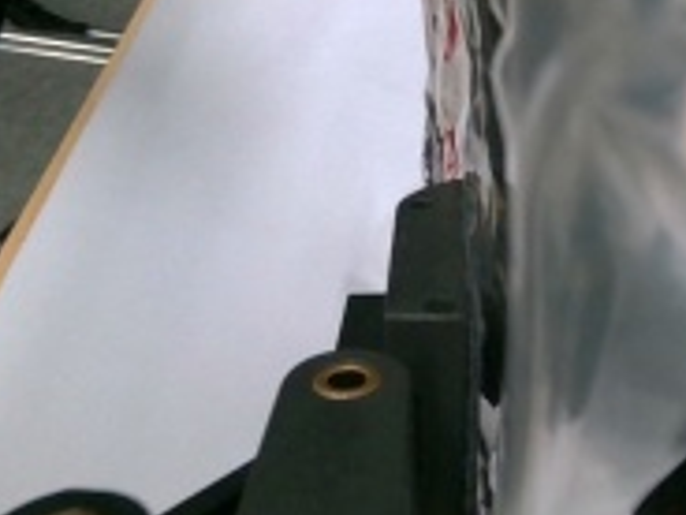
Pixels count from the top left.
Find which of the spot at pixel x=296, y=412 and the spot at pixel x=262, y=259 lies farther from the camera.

the spot at pixel x=262, y=259

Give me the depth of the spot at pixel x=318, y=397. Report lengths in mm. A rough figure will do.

71 mm

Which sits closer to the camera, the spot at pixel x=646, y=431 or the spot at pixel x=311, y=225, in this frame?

the spot at pixel x=646, y=431

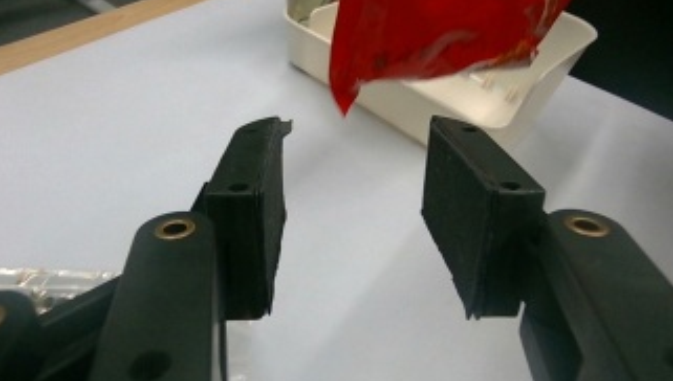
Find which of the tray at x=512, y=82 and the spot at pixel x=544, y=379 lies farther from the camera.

the tray at x=512, y=82

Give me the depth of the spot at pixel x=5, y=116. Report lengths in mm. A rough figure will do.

333 mm

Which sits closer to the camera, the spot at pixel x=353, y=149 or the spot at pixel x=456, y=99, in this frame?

the spot at pixel x=353, y=149

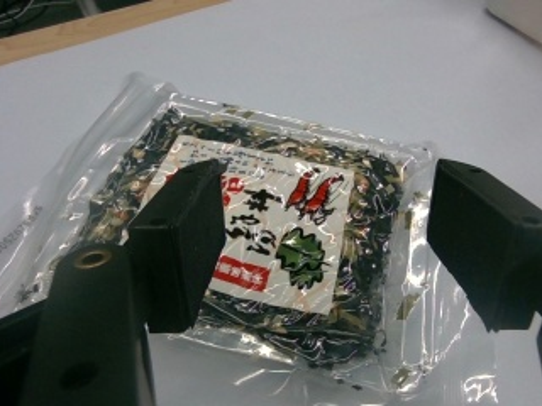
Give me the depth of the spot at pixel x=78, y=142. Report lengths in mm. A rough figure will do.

254 mm

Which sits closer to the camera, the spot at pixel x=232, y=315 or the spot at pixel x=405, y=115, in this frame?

the spot at pixel x=232, y=315

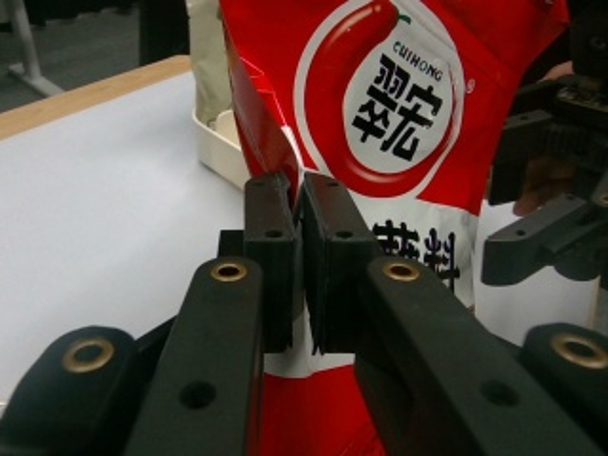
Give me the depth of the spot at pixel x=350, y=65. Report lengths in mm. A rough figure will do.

125 mm

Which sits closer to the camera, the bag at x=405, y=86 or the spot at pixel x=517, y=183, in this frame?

the bag at x=405, y=86

